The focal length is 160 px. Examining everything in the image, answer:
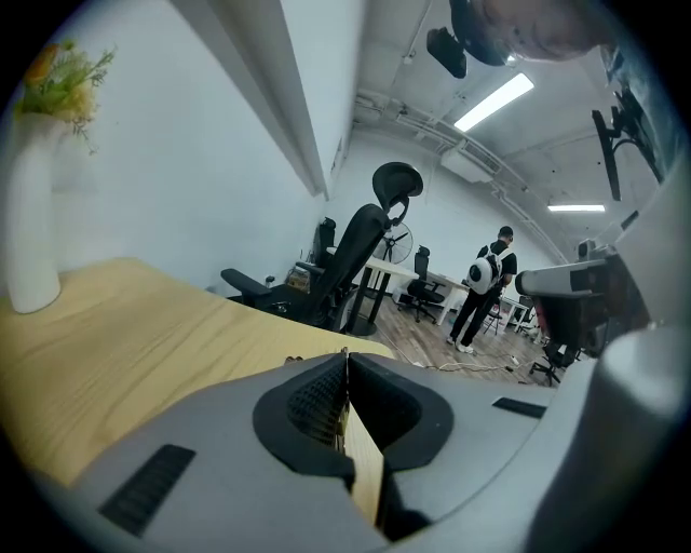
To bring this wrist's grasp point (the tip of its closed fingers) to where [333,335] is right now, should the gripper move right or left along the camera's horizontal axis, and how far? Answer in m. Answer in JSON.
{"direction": "left", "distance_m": 0.029}

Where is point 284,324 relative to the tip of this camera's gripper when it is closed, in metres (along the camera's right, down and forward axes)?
(-0.109, 0.032, 0.144)

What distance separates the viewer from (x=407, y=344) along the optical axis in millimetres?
1804

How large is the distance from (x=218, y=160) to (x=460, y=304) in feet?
14.75

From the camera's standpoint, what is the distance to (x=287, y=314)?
834 mm

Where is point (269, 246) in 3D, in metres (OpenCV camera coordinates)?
(-0.583, -0.202, 1.172)

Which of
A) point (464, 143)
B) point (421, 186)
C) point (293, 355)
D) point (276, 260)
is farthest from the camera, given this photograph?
point (464, 143)

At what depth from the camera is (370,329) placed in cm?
185.6

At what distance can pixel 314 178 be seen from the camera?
5.872 feet

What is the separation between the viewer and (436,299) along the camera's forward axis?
8.194 ft

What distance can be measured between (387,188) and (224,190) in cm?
63.9

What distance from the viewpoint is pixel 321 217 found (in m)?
2.85

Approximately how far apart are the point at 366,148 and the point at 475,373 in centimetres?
399.9

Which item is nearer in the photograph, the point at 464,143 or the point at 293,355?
the point at 293,355

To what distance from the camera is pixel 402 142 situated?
268.0 centimetres

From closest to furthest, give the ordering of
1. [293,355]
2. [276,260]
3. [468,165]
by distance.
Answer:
[293,355] → [276,260] → [468,165]

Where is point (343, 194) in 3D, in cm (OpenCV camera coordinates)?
(-3.0, -146.8, 287.7)

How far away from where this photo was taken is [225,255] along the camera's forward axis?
0.67 metres

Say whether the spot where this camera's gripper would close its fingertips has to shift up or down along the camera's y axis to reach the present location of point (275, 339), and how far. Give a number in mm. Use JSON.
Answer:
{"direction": "down", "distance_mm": 43}

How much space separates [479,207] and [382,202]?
4022mm

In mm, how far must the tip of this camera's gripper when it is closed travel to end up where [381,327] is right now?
2079

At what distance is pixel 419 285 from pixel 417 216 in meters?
1.42

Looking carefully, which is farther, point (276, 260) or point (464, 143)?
point (464, 143)

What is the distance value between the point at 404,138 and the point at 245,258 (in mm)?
3673

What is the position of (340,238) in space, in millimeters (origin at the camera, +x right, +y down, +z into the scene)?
(-92, -667, 3051)

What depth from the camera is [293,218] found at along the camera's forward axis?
1525 millimetres

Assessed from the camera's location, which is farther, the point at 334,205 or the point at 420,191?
the point at 334,205
